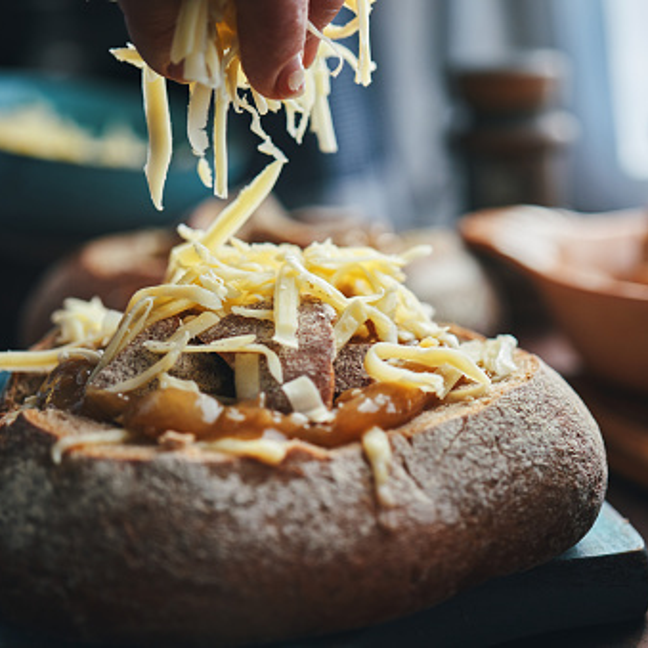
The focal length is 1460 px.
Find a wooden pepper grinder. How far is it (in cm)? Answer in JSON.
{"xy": [513, 130], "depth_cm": 95.1}
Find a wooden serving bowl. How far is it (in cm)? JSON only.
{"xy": [629, 310], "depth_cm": 74.0}
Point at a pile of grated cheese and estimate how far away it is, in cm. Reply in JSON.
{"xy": [48, 136], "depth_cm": 111.0}
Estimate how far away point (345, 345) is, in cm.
61.1
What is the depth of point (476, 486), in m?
0.578
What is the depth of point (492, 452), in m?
0.585
